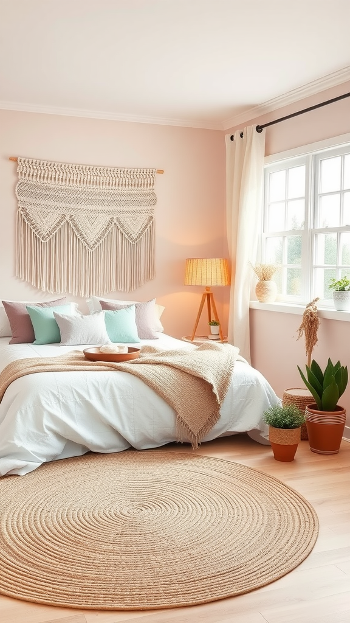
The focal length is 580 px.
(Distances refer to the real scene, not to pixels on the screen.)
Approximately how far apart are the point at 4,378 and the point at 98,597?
1839 mm

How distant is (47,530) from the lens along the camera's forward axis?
2.52m

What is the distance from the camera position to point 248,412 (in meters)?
3.75

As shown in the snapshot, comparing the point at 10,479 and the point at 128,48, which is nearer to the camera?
the point at 10,479

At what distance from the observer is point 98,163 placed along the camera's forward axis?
528cm

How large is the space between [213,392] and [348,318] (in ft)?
3.70

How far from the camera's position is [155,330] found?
16.4ft

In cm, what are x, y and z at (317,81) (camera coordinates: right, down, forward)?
(106, -170, 427)

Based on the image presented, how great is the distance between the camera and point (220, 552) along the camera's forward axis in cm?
237

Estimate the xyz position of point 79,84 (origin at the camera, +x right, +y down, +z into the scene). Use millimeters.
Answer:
(-731, -1740, 4430)

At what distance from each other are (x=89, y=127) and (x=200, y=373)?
2.79 m

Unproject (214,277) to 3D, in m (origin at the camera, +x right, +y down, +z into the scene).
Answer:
(0.36, -0.31, 5.24)

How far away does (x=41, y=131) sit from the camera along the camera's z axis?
16.6 feet

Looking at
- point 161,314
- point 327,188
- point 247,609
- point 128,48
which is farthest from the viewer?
point 161,314

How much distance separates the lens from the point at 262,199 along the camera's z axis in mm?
5207

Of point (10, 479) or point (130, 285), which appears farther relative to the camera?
point (130, 285)

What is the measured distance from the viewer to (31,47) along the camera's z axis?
145 inches

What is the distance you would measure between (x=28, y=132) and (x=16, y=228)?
84 cm

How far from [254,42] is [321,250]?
1679mm

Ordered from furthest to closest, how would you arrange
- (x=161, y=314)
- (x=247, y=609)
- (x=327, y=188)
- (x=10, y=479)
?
1. (x=161, y=314)
2. (x=327, y=188)
3. (x=10, y=479)
4. (x=247, y=609)

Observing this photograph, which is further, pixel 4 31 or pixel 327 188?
pixel 327 188

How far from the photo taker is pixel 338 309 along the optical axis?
4125 mm

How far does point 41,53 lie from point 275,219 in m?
2.38
